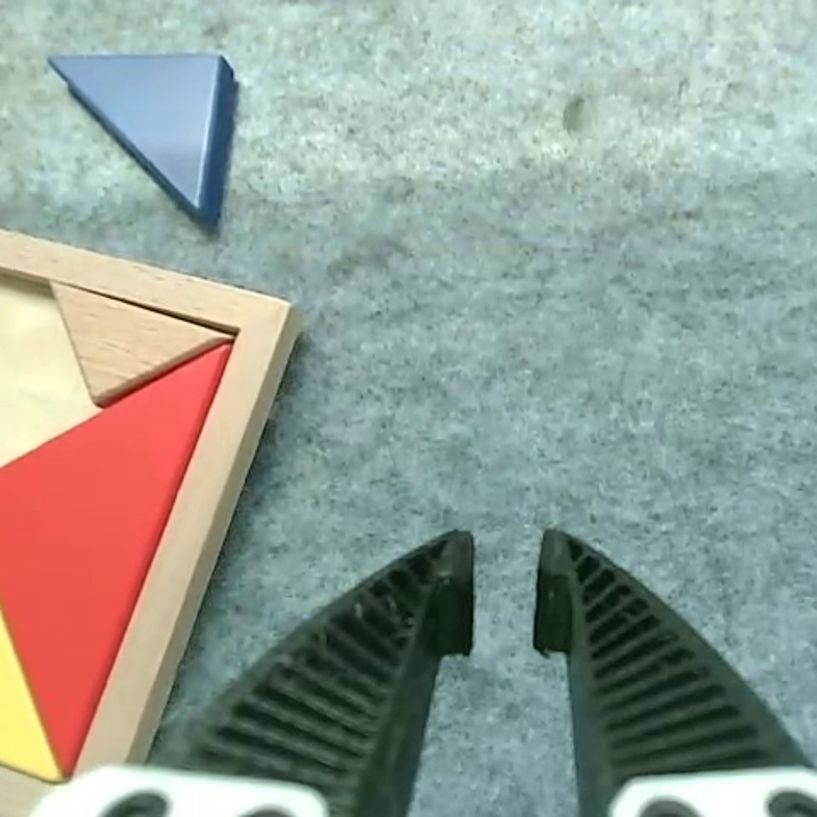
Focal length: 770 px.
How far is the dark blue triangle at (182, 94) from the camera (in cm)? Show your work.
True size: about 3.4 cm
Edges: (127, 148), (222, 56)
Size in the image = sqrt((222 - 127)^2 + (148 - 56)^2) = 132 px
Distance = focal length * true size / size in the image = 770 * 3.4 / 132 = 19.8 cm
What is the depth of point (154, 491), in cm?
16.9
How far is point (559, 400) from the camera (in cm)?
18.1
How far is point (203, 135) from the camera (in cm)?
19.3
